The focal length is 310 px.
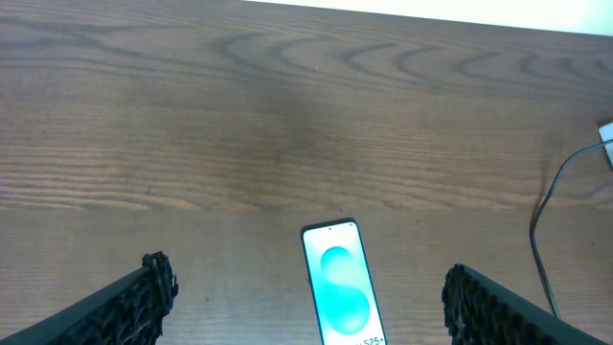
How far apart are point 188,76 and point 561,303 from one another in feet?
2.007

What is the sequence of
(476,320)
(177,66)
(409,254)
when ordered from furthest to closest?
(177,66), (409,254), (476,320)

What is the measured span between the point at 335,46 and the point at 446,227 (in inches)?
12.92

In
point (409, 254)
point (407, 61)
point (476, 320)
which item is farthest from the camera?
point (407, 61)

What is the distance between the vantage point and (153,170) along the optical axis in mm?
400

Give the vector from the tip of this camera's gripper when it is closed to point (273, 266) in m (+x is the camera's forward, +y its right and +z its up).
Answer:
(0.287, -0.043, -0.082)

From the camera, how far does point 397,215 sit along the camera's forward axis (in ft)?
1.403

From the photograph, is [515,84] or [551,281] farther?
[515,84]

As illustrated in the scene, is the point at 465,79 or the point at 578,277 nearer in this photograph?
the point at 578,277

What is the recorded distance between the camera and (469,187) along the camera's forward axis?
0.459m

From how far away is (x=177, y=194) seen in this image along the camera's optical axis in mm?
394

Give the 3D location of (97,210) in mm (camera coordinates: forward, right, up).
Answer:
(374, -257, -46)

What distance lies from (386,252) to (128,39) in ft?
1.572

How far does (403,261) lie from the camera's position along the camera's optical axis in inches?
16.07

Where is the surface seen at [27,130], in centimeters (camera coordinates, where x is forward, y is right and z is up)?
(39.2, -35.9, 5.3)

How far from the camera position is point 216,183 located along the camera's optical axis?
1.332 feet

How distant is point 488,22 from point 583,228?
1.280ft

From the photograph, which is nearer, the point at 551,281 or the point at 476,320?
the point at 476,320

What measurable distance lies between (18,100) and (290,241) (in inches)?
15.77

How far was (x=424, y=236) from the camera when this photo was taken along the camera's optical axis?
42.3 cm

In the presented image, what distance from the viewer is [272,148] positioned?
434 millimetres

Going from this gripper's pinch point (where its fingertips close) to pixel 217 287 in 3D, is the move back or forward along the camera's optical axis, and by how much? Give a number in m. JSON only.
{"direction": "forward", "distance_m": 0.270}

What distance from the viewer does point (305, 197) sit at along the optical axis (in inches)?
16.41

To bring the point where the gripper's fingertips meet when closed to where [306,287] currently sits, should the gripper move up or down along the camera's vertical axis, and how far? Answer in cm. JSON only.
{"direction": "down", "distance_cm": 10.6}

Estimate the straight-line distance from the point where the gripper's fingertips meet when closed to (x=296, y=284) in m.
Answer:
0.302

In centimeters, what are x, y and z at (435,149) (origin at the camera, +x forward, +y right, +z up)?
(47.2, 19.2, 3.6)

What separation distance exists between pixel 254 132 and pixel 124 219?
0.195m
